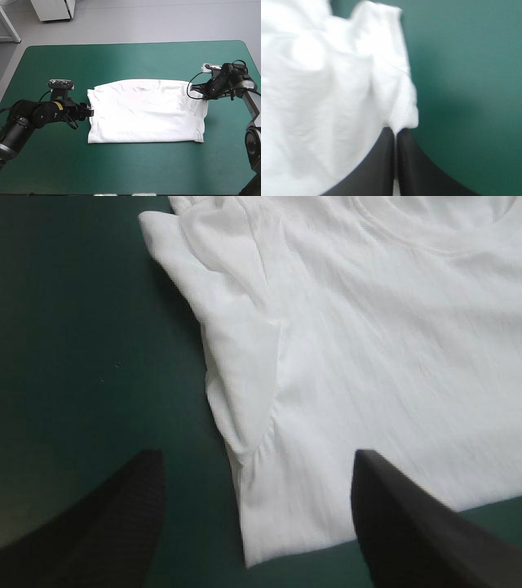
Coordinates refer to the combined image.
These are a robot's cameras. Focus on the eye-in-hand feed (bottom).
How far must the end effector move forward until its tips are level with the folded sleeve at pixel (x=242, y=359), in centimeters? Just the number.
16.5

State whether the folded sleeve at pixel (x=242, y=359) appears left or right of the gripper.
left

